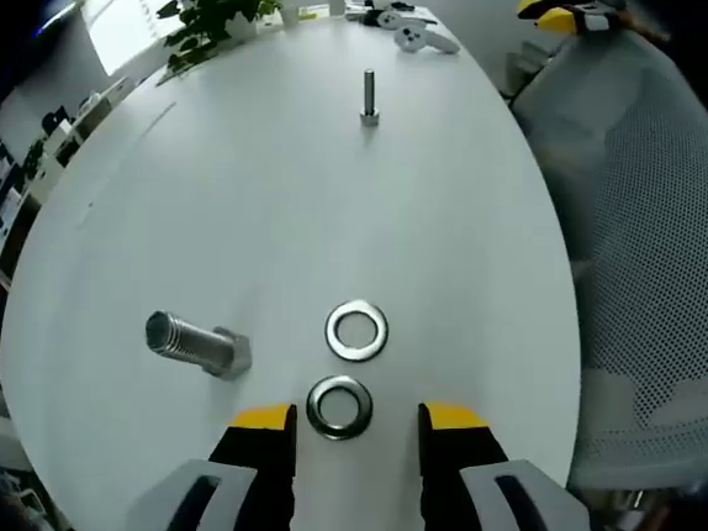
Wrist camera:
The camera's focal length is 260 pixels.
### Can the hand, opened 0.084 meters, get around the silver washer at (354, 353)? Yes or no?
yes

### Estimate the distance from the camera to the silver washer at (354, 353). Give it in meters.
0.144 meters

